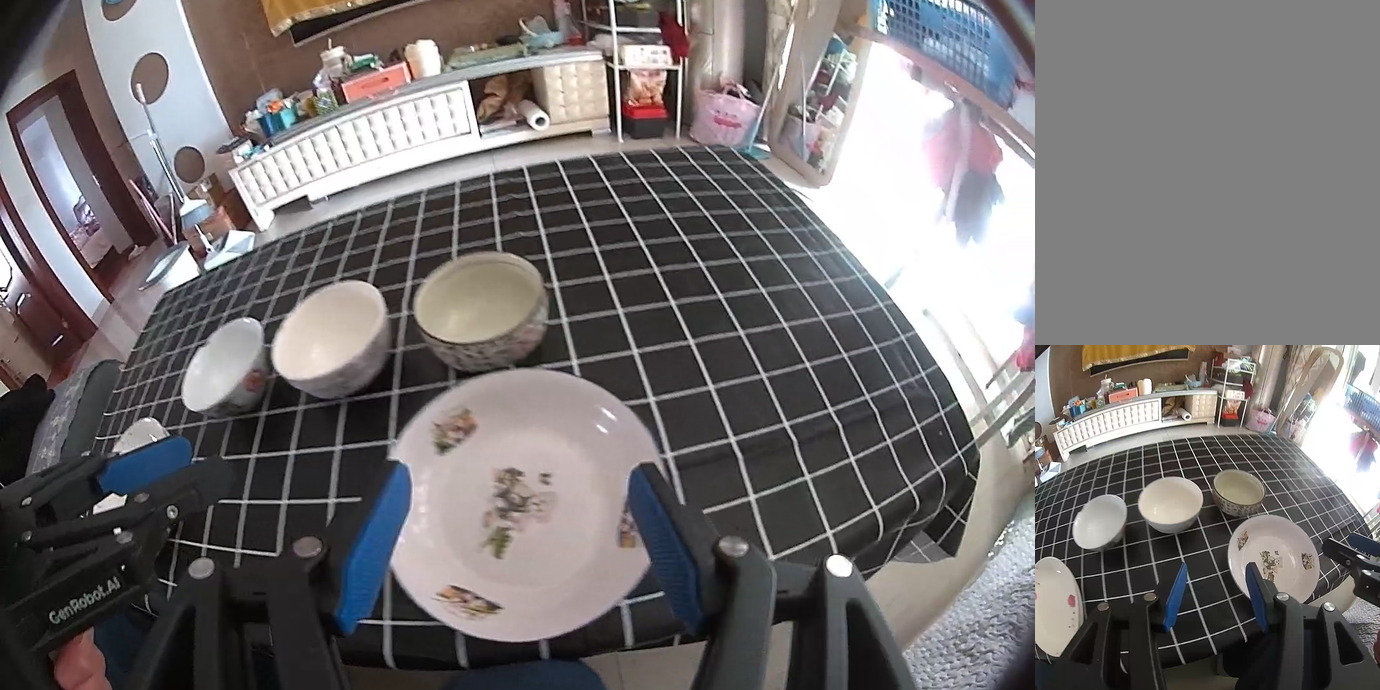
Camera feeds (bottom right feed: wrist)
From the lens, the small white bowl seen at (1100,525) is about 27 centimeters away.
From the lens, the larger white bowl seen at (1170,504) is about 31 centimeters away.
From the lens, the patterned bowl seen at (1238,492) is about 33 centimeters away.
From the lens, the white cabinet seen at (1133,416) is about 122 centimeters away.
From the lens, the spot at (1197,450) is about 48 centimeters away.
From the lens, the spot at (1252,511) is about 30 centimeters away.
